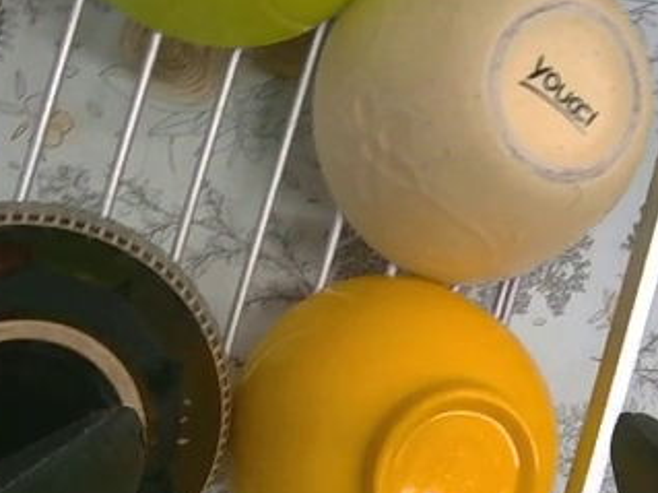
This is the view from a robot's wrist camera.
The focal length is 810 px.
[request] Does the camera see the dark brown bowl near (17, 378) from a shorter distance than the upturned yellow-orange bowl near (395, 444)? Return a boolean.
[reply] True
[request] I'm trying to figure out if the beige bowl near (481, 110) or the spot at pixel (52, 178) is closer to the camera. Which?
[reply] The beige bowl near (481, 110).
[request] At what distance from the camera does the spot at pixel (312, 489) appear? Don't use digits.
[reply] Twenty-two centimetres.
